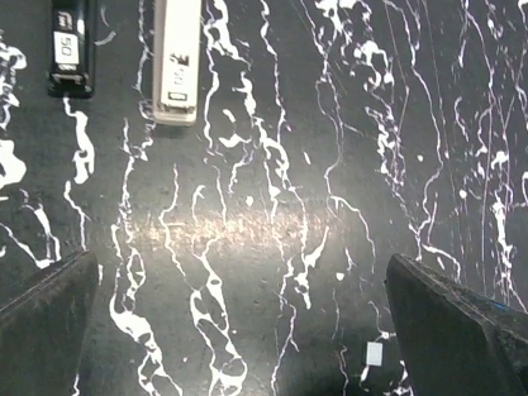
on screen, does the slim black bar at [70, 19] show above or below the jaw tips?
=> In the picture, the slim black bar at [70, 19] is above the jaw tips.
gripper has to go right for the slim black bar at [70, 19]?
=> no
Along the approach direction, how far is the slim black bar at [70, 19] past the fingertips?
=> 8.7 in along the approach axis.
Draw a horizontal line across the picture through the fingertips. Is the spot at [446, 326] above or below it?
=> In the picture, the spot at [446, 326] is below the fingertips.
